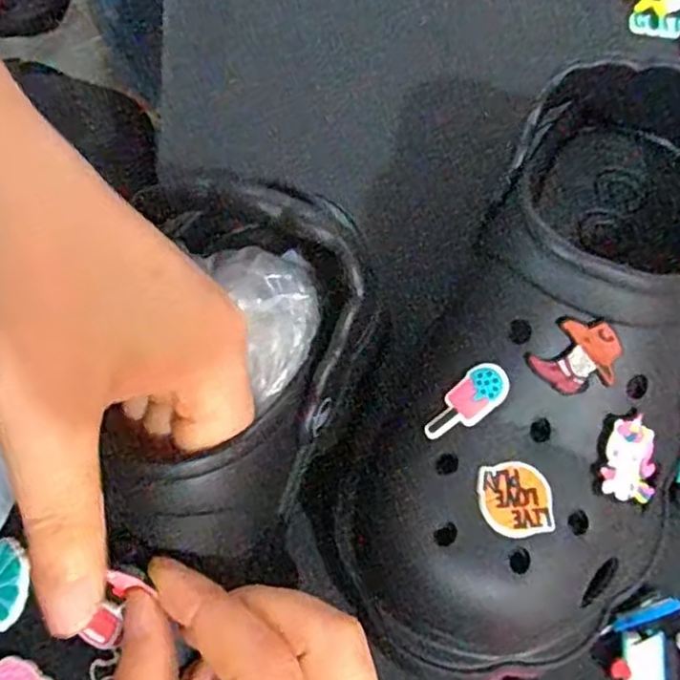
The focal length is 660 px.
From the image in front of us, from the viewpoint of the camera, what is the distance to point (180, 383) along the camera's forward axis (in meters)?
0.18

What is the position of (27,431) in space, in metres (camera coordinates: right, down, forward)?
(-0.072, 0.021, 0.152)

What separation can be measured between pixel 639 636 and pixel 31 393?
23.2cm

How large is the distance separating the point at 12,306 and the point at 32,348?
0.034 ft

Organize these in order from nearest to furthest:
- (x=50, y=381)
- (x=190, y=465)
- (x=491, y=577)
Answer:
(x=50, y=381) < (x=190, y=465) < (x=491, y=577)

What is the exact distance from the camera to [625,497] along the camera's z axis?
0.710ft

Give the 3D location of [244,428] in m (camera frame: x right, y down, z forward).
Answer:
(-0.028, 0.026, 0.193)

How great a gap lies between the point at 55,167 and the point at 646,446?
196 mm

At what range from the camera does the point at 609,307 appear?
8.46 inches

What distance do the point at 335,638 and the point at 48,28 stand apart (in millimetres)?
1088

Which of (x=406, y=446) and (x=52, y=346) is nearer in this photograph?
(x=52, y=346)

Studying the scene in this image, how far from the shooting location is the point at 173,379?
17.4cm

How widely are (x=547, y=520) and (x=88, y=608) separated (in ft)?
0.45

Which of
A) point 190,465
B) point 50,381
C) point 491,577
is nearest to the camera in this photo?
point 50,381

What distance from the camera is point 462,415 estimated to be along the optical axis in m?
0.22

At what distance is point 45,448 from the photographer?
0.15 metres

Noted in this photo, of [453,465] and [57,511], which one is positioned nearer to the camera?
[57,511]

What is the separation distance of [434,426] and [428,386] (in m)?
0.01

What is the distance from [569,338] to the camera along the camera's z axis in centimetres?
21.6

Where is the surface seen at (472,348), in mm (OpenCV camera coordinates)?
(45, 3, 224)

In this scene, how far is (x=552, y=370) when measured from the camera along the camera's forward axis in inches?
8.51

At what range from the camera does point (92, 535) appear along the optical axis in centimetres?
16.3
